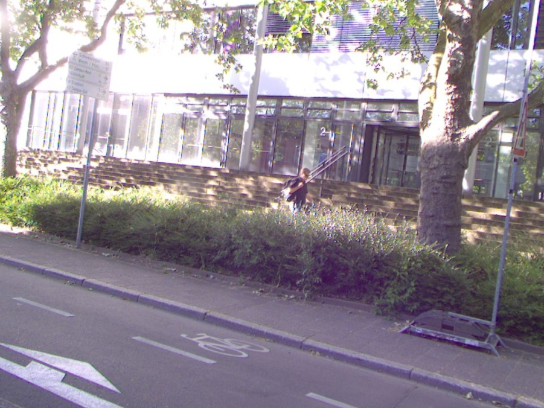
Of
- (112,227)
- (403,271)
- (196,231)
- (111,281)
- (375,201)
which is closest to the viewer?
(403,271)

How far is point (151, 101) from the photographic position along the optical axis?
3438cm

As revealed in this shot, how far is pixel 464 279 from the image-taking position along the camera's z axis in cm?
797

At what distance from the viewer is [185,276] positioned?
977cm

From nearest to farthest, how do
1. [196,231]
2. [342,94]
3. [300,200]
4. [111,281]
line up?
[111,281], [196,231], [300,200], [342,94]

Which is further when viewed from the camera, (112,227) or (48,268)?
(112,227)

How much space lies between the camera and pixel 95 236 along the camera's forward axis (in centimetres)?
1142

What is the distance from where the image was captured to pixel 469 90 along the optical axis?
872 cm

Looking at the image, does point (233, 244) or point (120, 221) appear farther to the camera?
point (120, 221)

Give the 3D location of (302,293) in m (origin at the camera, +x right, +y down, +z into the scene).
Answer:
(0.46, 1.29, 8.98)

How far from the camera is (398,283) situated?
830cm

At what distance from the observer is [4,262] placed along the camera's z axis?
9.48 m

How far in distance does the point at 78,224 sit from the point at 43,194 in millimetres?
1778

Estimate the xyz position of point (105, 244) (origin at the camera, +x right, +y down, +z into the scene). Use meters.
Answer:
(-3.17, 0.75, 11.32)

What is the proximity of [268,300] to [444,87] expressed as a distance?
3.94 m

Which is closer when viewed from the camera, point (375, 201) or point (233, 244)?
point (233, 244)

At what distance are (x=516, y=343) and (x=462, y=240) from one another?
178 cm

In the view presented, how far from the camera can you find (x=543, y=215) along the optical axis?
14.9 metres

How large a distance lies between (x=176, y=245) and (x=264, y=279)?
1.94 m

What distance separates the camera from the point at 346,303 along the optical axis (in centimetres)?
860

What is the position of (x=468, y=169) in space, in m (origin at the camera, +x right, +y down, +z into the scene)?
(2.93, -0.49, 9.00)

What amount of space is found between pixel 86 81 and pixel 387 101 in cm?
1383

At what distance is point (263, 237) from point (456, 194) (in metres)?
3.06
